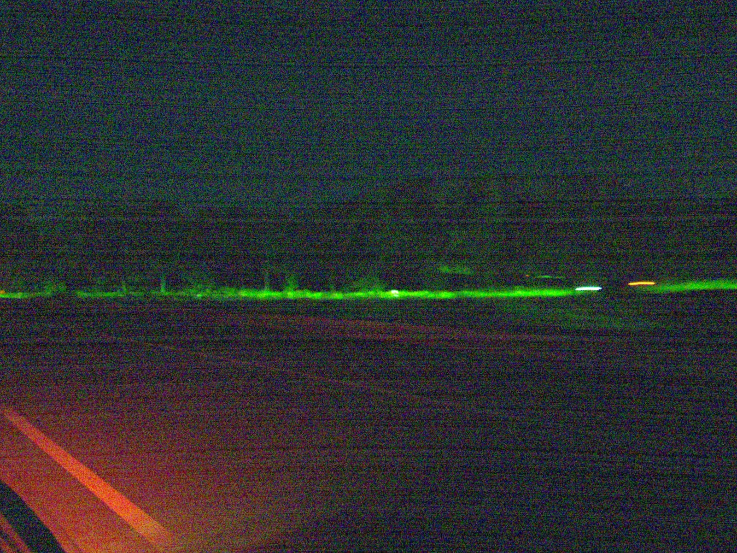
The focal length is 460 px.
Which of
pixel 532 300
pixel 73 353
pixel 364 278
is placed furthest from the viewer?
pixel 364 278

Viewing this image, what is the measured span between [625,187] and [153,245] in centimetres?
7542

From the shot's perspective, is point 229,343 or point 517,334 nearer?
point 517,334

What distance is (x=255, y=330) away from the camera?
11.1 m

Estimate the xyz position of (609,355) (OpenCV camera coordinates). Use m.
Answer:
(2.76, 0.88, 5.22)

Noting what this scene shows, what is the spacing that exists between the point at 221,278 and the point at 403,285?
3490cm

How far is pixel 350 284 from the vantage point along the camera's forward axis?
2231 inches

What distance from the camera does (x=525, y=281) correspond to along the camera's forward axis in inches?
1917

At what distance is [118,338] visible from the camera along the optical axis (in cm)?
1263

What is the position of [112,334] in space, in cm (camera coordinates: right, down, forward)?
(-755, 166, 1368)

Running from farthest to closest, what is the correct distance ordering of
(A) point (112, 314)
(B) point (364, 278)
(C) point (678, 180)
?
(C) point (678, 180)
(B) point (364, 278)
(A) point (112, 314)

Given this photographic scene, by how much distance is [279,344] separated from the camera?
34.5ft

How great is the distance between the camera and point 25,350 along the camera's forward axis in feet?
34.7

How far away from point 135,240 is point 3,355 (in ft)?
198

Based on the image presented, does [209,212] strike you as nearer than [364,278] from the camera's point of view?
No

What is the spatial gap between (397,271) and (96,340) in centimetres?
4732

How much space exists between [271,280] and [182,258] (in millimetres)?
13036

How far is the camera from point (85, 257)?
80383 millimetres

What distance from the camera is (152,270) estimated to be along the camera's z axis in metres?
62.5

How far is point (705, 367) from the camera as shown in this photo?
461 centimetres

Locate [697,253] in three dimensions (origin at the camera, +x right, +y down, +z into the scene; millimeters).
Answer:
(30338, -2057, 41879)

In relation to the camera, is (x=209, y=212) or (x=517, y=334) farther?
(x=209, y=212)

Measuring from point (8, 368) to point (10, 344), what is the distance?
411 centimetres
